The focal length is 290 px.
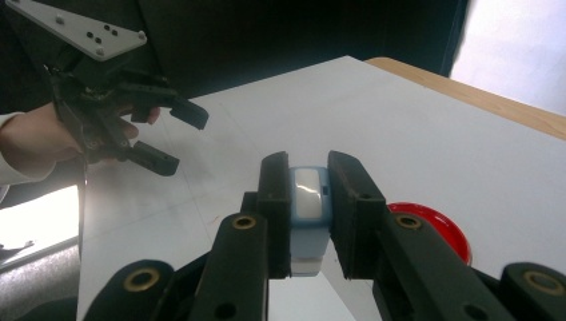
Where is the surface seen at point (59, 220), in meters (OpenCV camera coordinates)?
(-0.981, 0.263, 1.266)

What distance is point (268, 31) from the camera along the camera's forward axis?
48.85 inches

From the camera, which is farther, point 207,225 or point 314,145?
point 314,145

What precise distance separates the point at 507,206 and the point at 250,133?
11.62 inches

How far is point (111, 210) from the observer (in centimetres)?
30.2

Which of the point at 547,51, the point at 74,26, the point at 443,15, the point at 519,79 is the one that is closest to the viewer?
the point at 74,26

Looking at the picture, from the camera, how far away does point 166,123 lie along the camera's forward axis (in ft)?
1.446

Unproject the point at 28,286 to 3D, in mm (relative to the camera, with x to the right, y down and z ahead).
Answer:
(-928, 463, 1056)

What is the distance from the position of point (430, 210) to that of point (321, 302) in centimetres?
12.0

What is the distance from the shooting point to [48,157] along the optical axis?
28.8 centimetres

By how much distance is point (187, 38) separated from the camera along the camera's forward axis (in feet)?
3.648

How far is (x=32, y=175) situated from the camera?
292mm

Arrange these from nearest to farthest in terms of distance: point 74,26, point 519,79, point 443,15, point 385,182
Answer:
1. point 74,26
2. point 385,182
3. point 443,15
4. point 519,79

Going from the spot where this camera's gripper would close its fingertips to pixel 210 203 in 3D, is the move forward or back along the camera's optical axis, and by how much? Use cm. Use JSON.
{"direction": "forward", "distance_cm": 18.5}

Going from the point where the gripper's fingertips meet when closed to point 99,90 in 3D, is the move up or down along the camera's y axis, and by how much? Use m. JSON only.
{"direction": "up", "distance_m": 0.070}

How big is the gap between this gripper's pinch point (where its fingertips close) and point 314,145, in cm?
25.4

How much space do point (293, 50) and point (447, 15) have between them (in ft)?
2.117

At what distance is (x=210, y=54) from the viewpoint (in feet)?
3.862

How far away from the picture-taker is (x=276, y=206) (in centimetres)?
7.5

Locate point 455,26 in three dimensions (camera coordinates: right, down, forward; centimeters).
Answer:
(72.3, -55.8, 120.0)

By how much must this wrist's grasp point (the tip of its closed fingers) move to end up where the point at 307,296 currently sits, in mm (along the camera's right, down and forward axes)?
(10, 93, 99)

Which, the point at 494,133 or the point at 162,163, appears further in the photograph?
the point at 494,133

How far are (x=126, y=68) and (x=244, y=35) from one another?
3.285 ft

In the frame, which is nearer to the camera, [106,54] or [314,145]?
[106,54]

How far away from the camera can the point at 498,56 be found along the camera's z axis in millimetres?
1392

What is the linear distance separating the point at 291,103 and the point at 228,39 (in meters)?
0.863

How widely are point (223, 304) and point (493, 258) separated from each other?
0.250m
